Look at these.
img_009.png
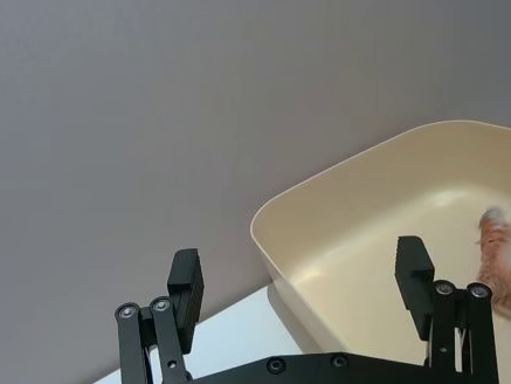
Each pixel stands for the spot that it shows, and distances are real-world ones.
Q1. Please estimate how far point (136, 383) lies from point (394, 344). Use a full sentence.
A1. Taking depth into account, point (136, 383) and point (394, 344) are 0.231 meters apart.

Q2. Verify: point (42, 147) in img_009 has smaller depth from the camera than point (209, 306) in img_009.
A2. Yep.

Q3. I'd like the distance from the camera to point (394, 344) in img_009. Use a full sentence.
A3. Point (394, 344) in img_009 lies at roughly 0.323 meters from the camera.

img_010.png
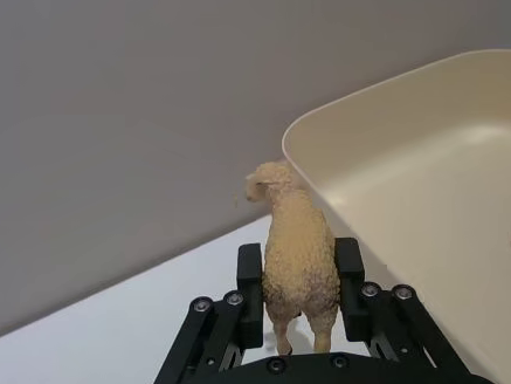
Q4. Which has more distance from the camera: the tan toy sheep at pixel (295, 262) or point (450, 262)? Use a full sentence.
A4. Depth comparison of point (450, 262) and the tan toy sheep at pixel (295, 262): the farther is point (450, 262).

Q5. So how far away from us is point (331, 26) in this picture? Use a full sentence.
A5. Point (331, 26) appears at a camera distance of 0.337 meters.

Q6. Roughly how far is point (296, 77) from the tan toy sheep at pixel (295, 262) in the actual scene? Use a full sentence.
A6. As the crow flies, point (296, 77) to the tan toy sheep at pixel (295, 262) is 0.217 meters.

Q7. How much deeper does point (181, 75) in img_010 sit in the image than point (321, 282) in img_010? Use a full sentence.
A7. The camera's distance to point (181, 75) in img_010 is greater than its distance to point (321, 282) in img_010 by 0.148 meters.

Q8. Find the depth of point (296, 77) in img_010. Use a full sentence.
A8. The z-distance from the camera to point (296, 77) in img_010 is 0.348 meters.

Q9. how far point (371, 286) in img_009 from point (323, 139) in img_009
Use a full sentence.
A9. The Euclidean distance from point (371, 286) in img_009 to point (323, 139) in img_009 measures 0.134 meters.

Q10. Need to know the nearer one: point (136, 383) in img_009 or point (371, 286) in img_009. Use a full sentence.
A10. Point (136, 383) in img_009 and point (371, 286) in img_009 differ in depth, and the closer of them is point (136, 383) in img_009.

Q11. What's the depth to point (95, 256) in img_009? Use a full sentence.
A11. Point (95, 256) in img_009 appears at a camera distance of 0.364 meters.

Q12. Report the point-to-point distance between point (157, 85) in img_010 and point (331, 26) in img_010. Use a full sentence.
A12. The estimated distance from point (331, 26) in img_010 to point (157, 85) in img_010 is 0.137 meters.

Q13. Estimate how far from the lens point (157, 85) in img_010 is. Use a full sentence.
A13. Point (157, 85) in img_010 is at a depth of 0.306 meters.

